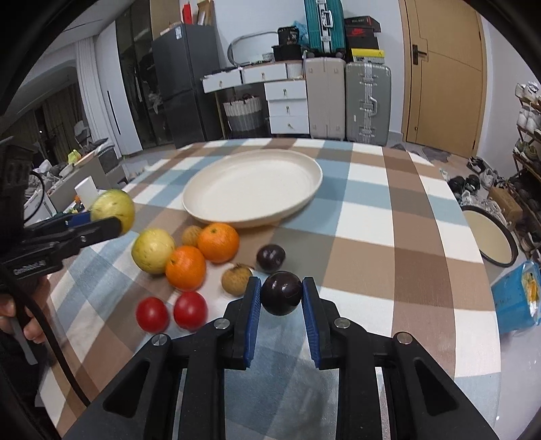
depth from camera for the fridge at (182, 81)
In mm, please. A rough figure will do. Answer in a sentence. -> It's about 1495 millimeters away.
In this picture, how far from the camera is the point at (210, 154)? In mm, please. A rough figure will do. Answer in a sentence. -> I'd say 474 millimeters.
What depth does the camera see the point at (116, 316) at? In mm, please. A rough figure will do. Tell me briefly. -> Roughly 168 millimeters.
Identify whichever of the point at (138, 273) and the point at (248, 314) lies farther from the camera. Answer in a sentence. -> The point at (138, 273) is more distant.
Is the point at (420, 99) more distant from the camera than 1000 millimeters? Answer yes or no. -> Yes
